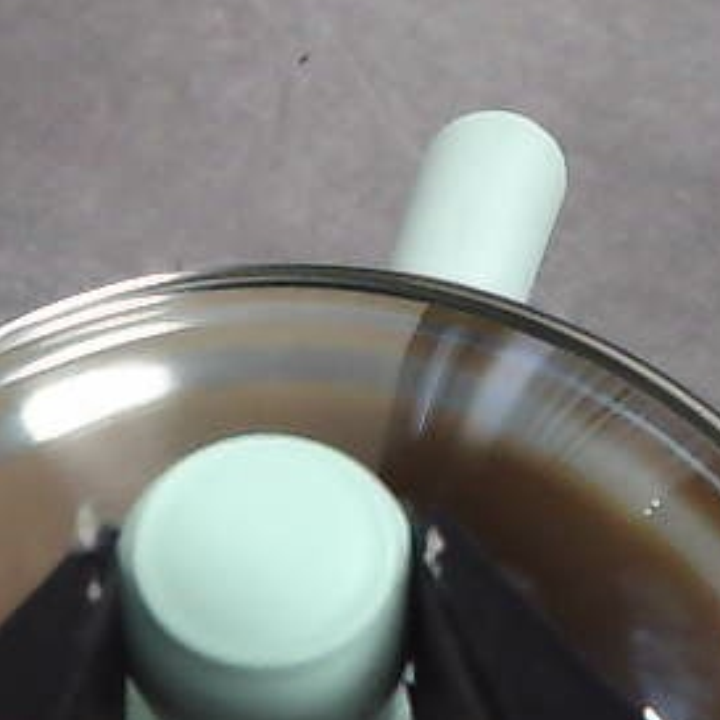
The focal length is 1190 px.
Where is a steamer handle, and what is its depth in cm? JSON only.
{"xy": [483, 199], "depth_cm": 24.9}
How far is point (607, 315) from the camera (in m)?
0.384
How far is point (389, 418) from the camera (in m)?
0.188
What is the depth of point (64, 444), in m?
0.187
